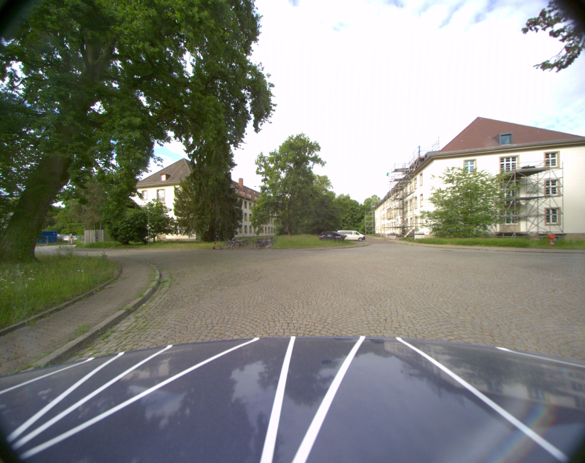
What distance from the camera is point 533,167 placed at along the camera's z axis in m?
23.5

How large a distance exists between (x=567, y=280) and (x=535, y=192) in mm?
29935

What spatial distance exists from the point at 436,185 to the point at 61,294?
3594 centimetres

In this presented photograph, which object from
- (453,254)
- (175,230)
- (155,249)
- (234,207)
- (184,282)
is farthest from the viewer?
(234,207)

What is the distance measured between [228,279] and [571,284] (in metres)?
10.9

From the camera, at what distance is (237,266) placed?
35.7ft

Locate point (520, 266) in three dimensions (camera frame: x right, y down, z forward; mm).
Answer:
(9945, 1434, 8995)

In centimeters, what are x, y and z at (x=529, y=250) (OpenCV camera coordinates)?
(1832, 128, 1598)

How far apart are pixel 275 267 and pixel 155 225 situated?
86.4 ft

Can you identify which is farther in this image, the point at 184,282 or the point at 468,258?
the point at 468,258

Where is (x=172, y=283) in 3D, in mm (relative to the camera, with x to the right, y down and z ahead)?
(-4524, 1851, 7709)

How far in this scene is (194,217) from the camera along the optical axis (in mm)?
27690

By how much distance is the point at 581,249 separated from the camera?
50.1ft

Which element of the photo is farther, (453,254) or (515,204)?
(515,204)

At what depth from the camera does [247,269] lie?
9969 mm

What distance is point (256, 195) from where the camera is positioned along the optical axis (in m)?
67.3

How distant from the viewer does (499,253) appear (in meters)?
13.8

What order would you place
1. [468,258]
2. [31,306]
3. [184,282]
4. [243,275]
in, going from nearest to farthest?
1. [31,306]
2. [184,282]
3. [243,275]
4. [468,258]

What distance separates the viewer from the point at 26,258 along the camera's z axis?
992 centimetres

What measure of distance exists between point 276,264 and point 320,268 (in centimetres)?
272

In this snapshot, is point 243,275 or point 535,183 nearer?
point 243,275

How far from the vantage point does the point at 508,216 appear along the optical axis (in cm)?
2314

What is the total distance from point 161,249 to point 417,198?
4131 centimetres
